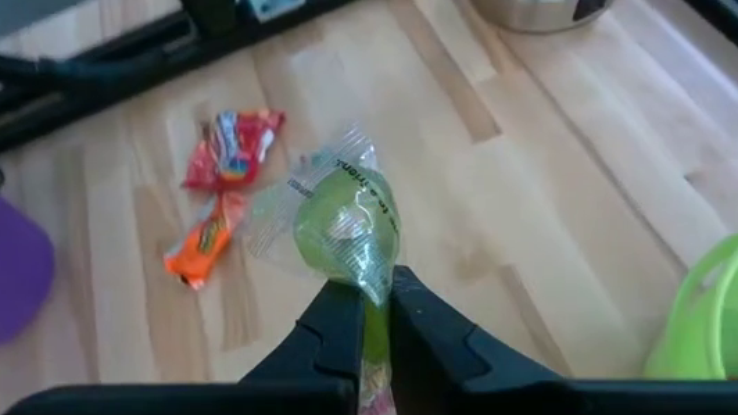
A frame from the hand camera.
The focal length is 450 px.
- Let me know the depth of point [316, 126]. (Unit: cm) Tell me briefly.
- Maybe 38.8 centimeters.
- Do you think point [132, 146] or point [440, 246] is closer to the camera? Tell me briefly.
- It looks like point [440, 246] is nearer.
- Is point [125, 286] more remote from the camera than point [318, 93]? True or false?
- false
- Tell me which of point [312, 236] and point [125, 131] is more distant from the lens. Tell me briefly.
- Probably point [125, 131].
